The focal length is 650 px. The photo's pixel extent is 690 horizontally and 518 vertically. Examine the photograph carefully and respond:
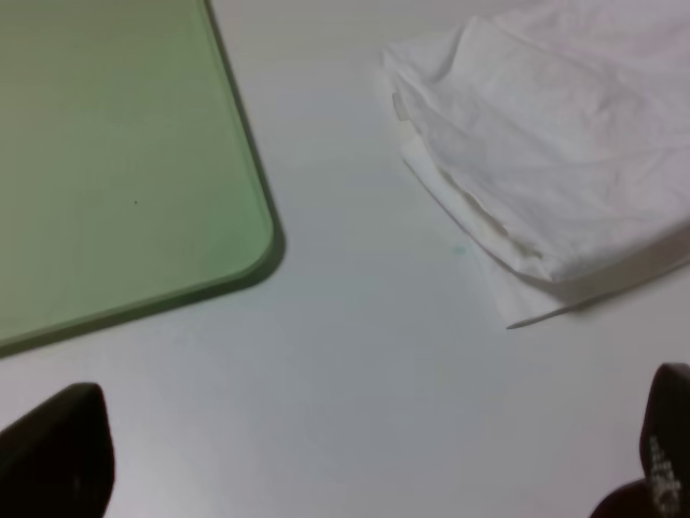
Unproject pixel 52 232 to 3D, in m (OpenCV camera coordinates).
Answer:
(-0.194, -0.020, 0.429)

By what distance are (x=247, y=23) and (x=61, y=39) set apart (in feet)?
0.471

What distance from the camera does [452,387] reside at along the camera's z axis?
38.1cm

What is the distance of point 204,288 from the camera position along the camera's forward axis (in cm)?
41.1

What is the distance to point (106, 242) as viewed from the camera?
425mm

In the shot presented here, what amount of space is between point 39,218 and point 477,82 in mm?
325

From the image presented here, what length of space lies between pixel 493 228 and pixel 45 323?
0.944ft

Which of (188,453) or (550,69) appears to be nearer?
(188,453)

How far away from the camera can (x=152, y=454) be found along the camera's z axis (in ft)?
1.197

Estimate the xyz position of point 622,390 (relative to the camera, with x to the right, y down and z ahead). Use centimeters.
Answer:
(15.7, 7.3, 38.1)

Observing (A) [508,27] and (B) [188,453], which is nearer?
(B) [188,453]

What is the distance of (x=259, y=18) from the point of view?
1.758 ft

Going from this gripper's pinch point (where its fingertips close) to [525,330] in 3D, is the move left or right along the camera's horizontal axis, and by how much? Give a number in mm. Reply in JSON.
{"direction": "right", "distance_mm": 103}

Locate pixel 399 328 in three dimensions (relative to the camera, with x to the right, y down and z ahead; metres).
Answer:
(0.030, 0.040, 0.400)

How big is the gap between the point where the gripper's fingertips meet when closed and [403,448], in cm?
25.3

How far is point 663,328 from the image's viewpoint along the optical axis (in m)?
0.400

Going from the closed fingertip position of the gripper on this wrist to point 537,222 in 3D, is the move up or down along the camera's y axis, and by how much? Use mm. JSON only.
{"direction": "up", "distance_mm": 57}

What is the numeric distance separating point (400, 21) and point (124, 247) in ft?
0.939

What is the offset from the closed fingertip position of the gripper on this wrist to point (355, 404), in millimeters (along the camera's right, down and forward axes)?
(-1, 51, 253)

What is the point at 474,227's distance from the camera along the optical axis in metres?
0.436

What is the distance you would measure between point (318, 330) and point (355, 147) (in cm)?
14.5

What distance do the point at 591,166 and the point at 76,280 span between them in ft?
1.143

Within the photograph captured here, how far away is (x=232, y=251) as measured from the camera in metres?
0.421

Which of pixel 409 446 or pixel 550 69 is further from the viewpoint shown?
pixel 550 69

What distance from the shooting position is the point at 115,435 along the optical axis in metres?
0.371
